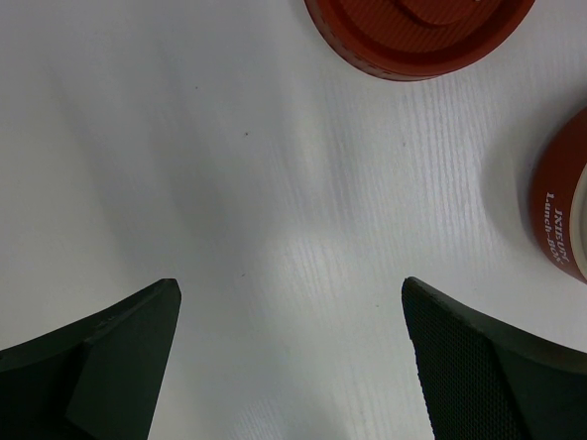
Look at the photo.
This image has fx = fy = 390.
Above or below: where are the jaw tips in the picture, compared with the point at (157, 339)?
above
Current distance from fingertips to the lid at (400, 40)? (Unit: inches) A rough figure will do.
5 in
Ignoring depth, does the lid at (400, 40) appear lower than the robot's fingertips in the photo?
no
